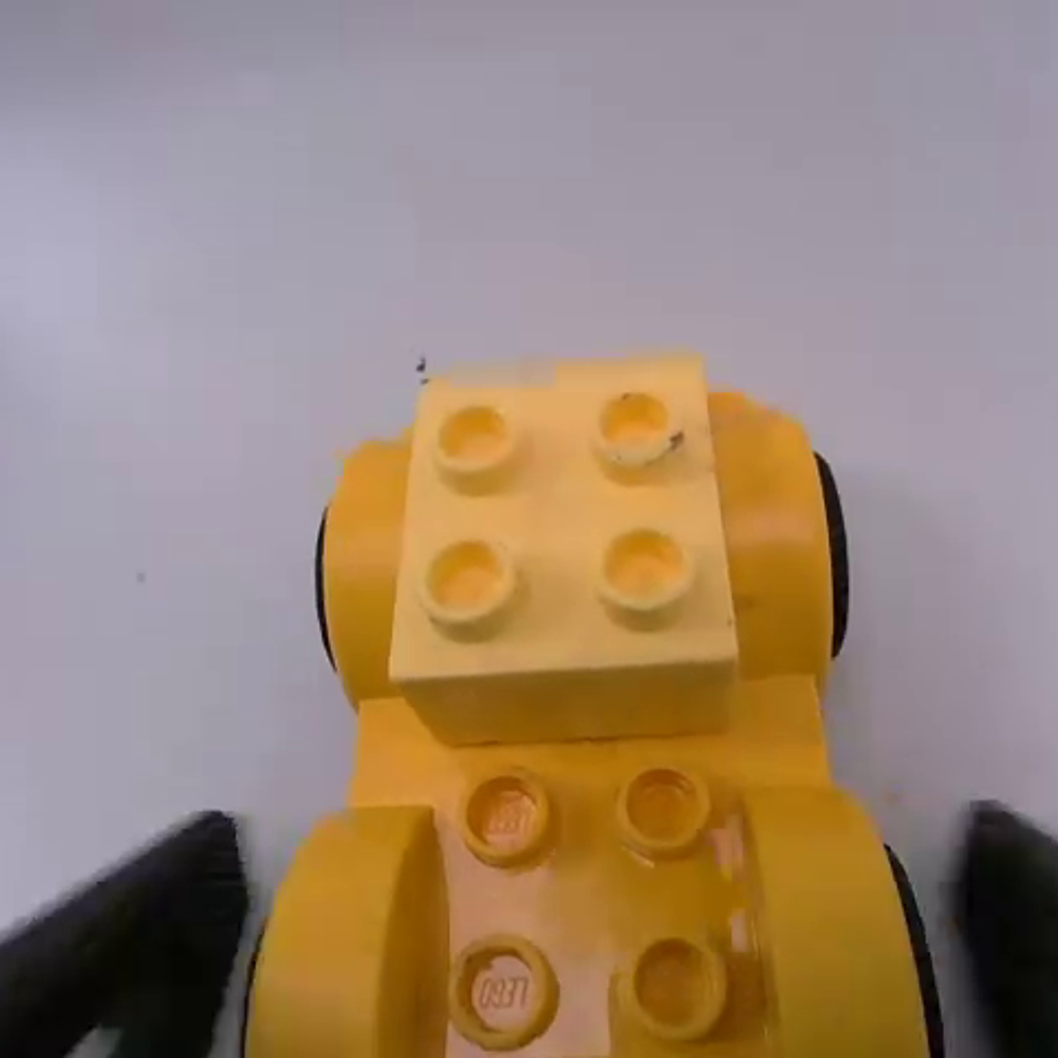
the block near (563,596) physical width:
3 cm
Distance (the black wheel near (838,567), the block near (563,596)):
4 cm
